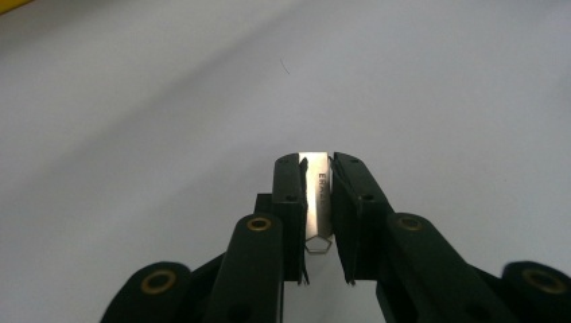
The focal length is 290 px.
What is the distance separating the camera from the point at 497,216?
0.144 meters

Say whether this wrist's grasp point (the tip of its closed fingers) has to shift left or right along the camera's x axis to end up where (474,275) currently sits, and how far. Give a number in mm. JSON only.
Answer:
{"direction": "right", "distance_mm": 26}

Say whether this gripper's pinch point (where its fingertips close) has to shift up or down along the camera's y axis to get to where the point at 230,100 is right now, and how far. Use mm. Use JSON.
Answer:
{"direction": "up", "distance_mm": 41}

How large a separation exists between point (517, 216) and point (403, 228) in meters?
0.118

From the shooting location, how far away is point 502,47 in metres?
0.190

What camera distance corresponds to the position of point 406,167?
15.0 centimetres

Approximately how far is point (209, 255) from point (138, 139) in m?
0.068

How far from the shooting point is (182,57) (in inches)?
6.52

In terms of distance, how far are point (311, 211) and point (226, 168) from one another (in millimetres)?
65

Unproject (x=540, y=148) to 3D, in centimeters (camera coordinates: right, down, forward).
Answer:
(14.2, -0.7, 16.2)

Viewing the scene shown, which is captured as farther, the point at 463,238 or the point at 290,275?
the point at 463,238

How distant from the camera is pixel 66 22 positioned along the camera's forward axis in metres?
0.168

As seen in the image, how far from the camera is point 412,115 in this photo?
163 mm

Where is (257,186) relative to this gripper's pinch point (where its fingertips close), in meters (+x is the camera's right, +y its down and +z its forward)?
(-0.023, 0.004, 0.026)

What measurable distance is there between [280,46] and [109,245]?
5.39 inches

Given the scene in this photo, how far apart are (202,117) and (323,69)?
0.075 m

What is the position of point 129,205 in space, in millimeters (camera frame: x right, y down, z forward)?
(-70, 20, 131)

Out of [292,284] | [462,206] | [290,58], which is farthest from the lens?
[290,58]

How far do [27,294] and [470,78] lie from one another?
0.246 metres

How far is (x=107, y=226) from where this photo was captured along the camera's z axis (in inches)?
4.99

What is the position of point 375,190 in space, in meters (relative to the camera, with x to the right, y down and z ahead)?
(0.024, 0.008, 0.079)

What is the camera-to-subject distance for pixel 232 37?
174 mm

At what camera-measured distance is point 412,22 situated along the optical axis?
7.56 inches

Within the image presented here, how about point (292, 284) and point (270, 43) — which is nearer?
point (292, 284)

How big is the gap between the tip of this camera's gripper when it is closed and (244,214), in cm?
3.9

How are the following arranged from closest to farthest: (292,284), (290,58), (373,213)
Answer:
(373,213), (292,284), (290,58)

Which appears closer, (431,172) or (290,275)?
(290,275)
